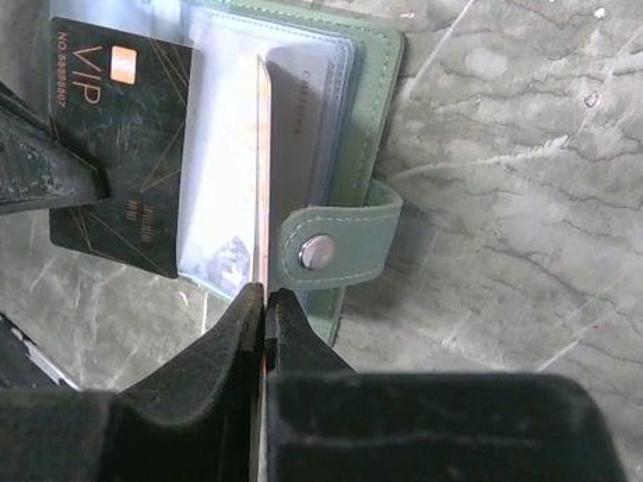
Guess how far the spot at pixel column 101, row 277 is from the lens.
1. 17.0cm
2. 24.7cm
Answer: 2.
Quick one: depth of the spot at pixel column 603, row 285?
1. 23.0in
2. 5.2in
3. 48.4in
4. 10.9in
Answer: 2.
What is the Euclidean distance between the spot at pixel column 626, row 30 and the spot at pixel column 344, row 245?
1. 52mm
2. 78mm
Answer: 2.
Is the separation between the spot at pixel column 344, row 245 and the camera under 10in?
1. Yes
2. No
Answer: 1.
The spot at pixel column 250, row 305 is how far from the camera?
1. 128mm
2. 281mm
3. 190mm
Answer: 1.
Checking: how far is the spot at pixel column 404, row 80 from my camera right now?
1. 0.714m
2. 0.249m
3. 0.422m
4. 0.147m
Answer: 4.
